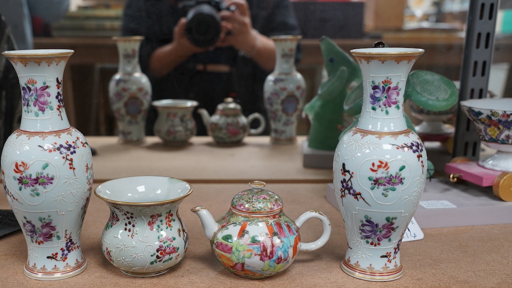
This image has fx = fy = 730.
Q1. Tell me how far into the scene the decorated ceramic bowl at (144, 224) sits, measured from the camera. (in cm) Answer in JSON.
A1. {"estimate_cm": 75.7}

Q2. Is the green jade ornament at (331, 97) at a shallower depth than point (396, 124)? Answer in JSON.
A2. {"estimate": false}

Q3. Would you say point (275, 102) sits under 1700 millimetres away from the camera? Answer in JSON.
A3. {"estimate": true}

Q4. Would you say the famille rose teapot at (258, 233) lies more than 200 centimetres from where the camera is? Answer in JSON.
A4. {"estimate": false}

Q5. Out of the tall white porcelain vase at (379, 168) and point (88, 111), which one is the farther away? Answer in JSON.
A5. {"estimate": "point (88, 111)"}

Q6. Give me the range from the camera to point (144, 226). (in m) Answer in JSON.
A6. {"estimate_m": 0.757}

